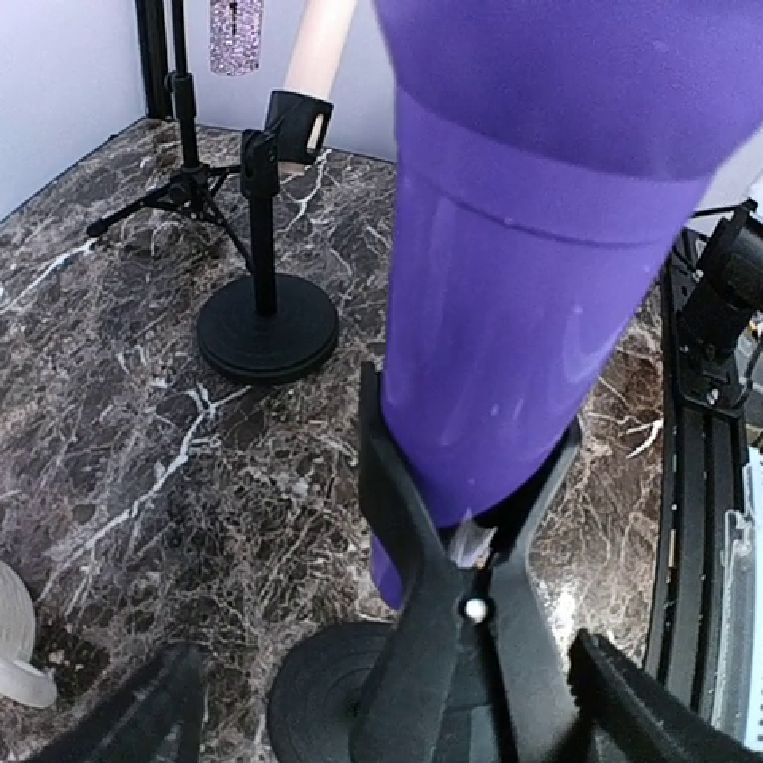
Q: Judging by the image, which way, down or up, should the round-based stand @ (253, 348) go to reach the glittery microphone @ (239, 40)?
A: Up.
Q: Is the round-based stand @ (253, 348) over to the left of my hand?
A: Yes.
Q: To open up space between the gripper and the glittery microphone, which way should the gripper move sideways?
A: Right.
